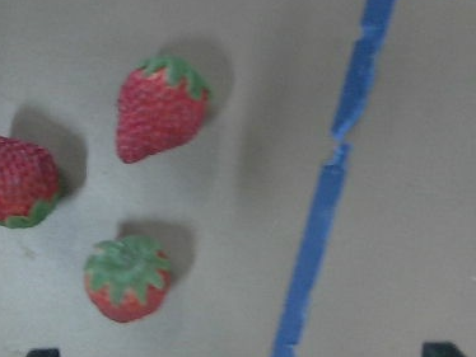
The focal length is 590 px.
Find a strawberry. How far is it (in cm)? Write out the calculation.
Pixel: (163, 95)
Edges: (161, 151), (165, 56)
Size in pixels = √((165 − 161)² + (151 − 56)²) = 95 px
True size ≈ 3.2 cm
Distance from the camera = focal length × true size / size in pixels = 590 × 3.2 / 95 = 19.9 cm
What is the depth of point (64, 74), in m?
0.224
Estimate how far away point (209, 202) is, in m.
0.227
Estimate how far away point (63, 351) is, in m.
0.245
